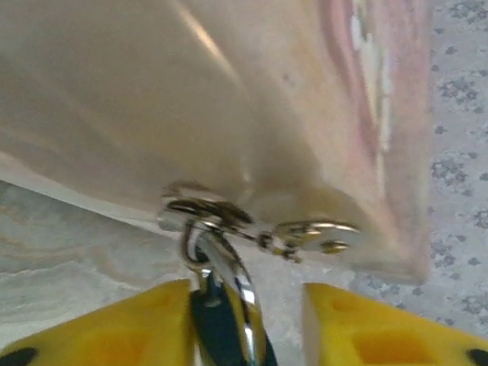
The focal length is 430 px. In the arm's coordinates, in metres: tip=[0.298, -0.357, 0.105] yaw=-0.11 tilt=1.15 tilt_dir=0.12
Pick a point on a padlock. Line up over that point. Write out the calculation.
Padlock: at (215, 340)
Going straight down, the gripper lands at: (1, 234)
Offset right in the picture: about -0.016 m, after correcting for the viewing angle (in raw pixels, the point is right of the landing spot)
Offset up in the picture: about 0.003 m
Picture right, in the arm's axes = (cos(yaw), sin(yaw)) = (cos(-0.11), sin(-0.11)) = (0.994, -0.110)
Picture up, in the arm's axes = (-sin(yaw), cos(yaw)) = (0.110, 0.994)
Move = offset right * picture right + offset up * picture up = -0.016 * (0.994, -0.110) + 0.003 * (0.110, 0.994) = (-0.016, 0.005) m
Goal = tip + move = (0.298, -0.357) + (-0.016, 0.005) = (0.282, -0.352) m
Length of the move = sqrt((-0.016)^2 + 0.005^2) = 0.017 m
Lined up before the move (within 0.02 m)? 0.017 < 0.02, so yes
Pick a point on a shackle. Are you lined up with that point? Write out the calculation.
Shackle: at (232, 276)
Going straight down, the gripper lands at: (1, 234)
Offset right in the picture: about -0.013 m, after correcting for the viewing angle (in raw pixels, the point is right of the landing spot)
Offset up in the picture: about 0.015 m, after correcting for the viewing angle (in raw pixels, the point is below the landing spot)
Picture right, in the arm's axes = (cos(yaw), sin(yaw)) = (cos(-0.11), sin(-0.11)) = (0.994, -0.110)
Picture up, in the arm's axes = (-sin(yaw), cos(yaw)) = (0.110, 0.994)
Move = offset right * picture right + offset up * picture up = -0.013 * (0.994, -0.110) + 0.015 * (0.110, 0.994) = (-0.011, 0.016) m
Goal = tip + move = (0.298, -0.357) + (-0.011, 0.016) = (0.287, -0.341) m
Length of the move = sqrt((-0.011)^2 + 0.016^2) = 0.019 m
Lined up (within 0.02 m)? 0.019 < 0.02, so yes
